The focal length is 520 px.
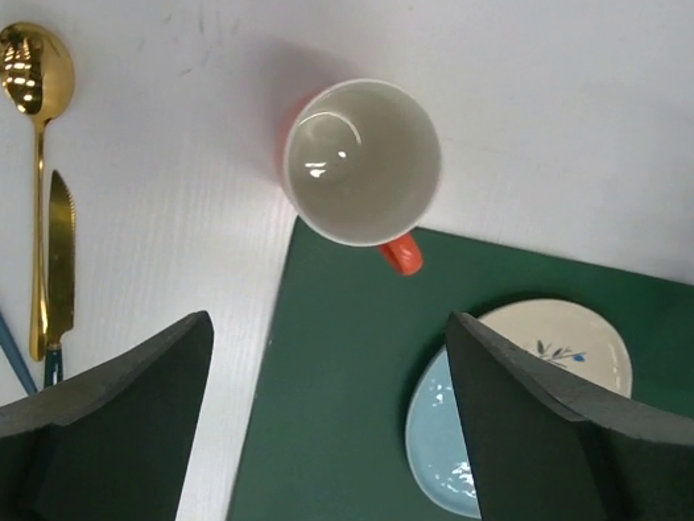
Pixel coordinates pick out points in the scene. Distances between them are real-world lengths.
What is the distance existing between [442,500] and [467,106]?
320 mm

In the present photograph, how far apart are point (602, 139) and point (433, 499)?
317 millimetres

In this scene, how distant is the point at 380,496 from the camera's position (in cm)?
43.6

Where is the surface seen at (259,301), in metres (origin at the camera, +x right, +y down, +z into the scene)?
(-0.062, 0.029, 0.363)

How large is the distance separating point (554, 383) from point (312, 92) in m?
0.278

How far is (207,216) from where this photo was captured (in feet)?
1.111

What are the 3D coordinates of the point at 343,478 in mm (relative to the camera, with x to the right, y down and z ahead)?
(-3, 178, 422)

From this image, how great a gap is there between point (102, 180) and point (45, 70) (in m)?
0.069

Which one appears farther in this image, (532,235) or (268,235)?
(532,235)

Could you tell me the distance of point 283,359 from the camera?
14.92 inches

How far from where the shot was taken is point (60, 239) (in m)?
0.318

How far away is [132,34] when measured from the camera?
29.9 cm

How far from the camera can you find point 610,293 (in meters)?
0.433

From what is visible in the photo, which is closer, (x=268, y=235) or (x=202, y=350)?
(x=202, y=350)

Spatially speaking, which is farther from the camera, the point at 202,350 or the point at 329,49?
the point at 329,49

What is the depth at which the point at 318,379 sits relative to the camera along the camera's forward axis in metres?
0.390

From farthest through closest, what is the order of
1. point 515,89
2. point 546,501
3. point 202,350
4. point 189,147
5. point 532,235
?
point 532,235 → point 515,89 → point 189,147 → point 202,350 → point 546,501

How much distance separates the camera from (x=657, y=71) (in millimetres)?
386

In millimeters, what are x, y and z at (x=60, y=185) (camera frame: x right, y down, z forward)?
(-176, -46, 311)

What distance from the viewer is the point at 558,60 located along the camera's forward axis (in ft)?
1.200

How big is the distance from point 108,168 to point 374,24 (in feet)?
0.623

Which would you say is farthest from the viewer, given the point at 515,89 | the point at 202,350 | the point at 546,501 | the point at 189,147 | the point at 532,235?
the point at 532,235
